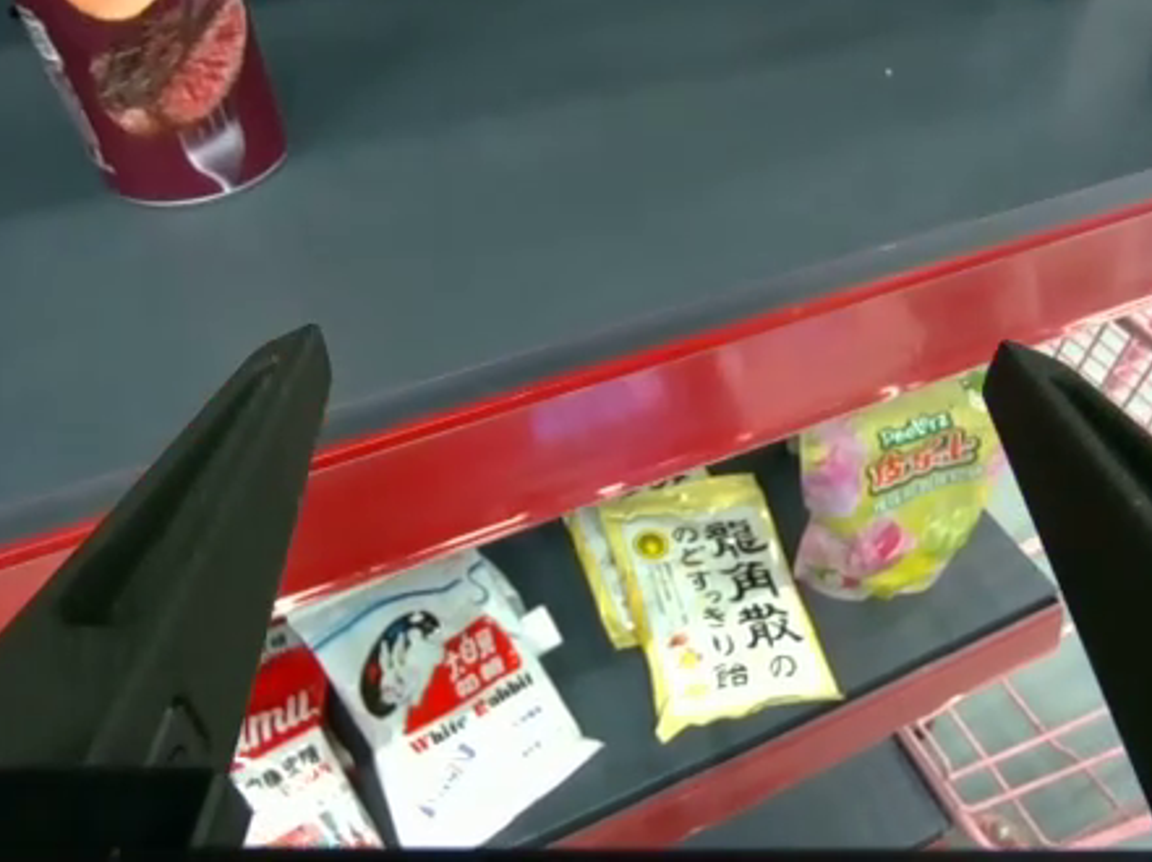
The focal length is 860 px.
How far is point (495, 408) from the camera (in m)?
0.230
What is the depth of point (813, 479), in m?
0.576
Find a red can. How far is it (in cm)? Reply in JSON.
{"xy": [131, 53], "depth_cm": 25.5}
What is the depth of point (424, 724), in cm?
54.6
